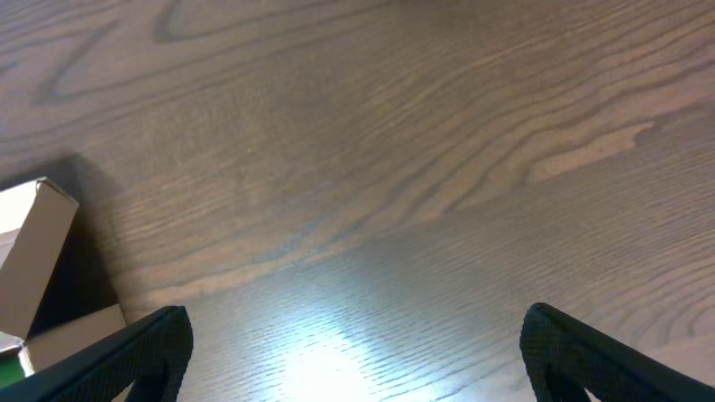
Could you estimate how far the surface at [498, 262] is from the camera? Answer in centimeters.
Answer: approx. 33.5 cm
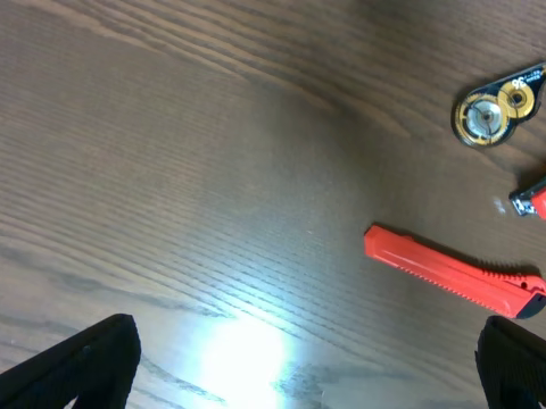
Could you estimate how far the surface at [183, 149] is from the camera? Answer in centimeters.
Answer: approx. 30.2 cm
